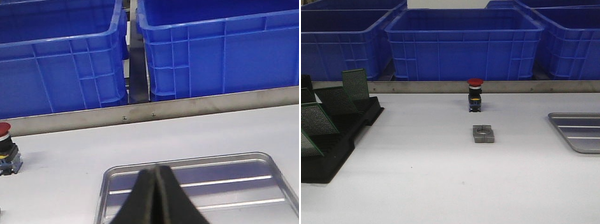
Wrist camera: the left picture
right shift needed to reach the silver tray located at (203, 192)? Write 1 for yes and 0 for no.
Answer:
1
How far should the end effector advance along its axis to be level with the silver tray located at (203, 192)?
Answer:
24.1 centimeters
